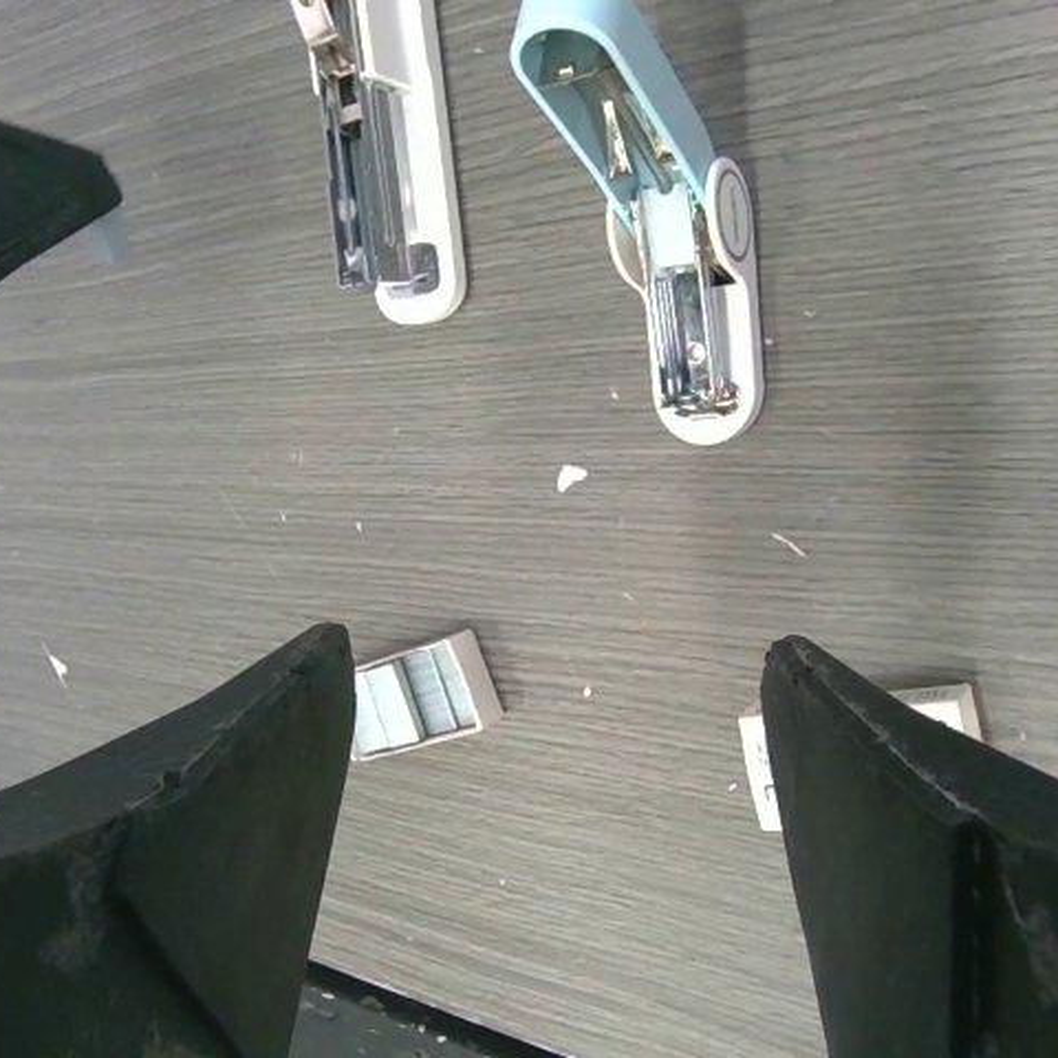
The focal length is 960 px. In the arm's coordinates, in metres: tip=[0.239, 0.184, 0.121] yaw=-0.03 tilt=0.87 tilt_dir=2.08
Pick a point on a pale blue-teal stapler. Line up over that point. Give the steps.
Pale blue-teal stapler: pixel (589, 60)
Spot straight below the gripper: (783, 555)
Offset right in the picture ≈ -0.019 m
Offset up in the picture ≈ 0.102 m
Picture right, in the arm's axes = (cos(yaw), sin(yaw)) = (cos(-0.03), sin(-0.03)) = (1.000, -0.030)
Picture up, in the arm's axes = (-sin(yaw), cos(yaw)) = (0.030, 1.000)
Move = offset right × picture right + offset up × picture up = -0.019 × (1.000, -0.030) + 0.102 × (0.030, 1.000) = (-0.016, 0.103) m
New position = tip + move = (0.239, 0.184) + (-0.016, 0.103) = (0.223, 0.287) m
Length of the move = √((-0.016)² + 0.103²) = 0.104 m
Lined up already (within 0.02 m)? 0.104 ≥ 0.02, so no
